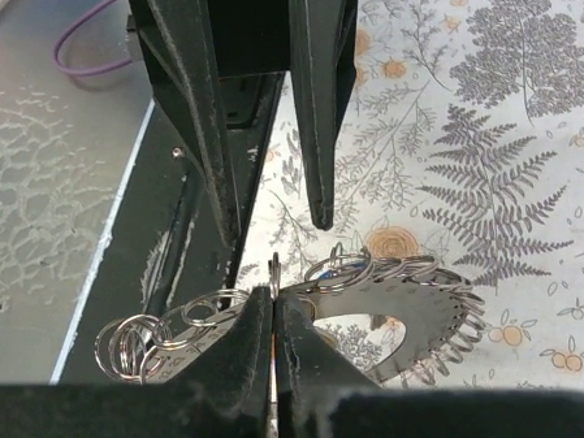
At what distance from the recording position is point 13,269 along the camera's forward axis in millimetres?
450

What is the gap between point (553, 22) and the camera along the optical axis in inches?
16.99

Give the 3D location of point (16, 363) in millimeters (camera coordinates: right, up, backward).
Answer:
(-226, -118, -403)

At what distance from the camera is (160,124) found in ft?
1.61

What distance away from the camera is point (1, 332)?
16.56 inches

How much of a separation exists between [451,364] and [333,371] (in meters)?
0.27

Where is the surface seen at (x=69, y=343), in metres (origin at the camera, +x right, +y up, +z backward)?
(-0.178, -0.100, -0.398)

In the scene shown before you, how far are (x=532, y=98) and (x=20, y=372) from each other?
0.46 meters

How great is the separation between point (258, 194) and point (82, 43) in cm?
32.5

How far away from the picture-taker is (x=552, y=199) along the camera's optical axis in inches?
14.12

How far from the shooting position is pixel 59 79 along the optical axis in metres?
0.57

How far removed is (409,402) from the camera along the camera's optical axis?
0.110ft

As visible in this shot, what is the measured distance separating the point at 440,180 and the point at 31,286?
0.35 meters

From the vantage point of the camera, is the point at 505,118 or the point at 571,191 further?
the point at 505,118

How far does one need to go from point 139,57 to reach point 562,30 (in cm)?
38.6

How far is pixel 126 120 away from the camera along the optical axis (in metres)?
0.51

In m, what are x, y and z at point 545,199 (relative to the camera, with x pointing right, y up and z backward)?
(0.177, 0.014, -0.360)

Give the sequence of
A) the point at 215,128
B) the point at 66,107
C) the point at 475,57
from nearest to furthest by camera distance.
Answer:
the point at 215,128, the point at 475,57, the point at 66,107

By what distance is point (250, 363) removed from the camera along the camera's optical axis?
8.8 cm

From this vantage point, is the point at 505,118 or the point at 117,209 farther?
the point at 117,209

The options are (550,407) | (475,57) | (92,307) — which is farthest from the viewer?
(475,57)

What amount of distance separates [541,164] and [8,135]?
52.0 cm
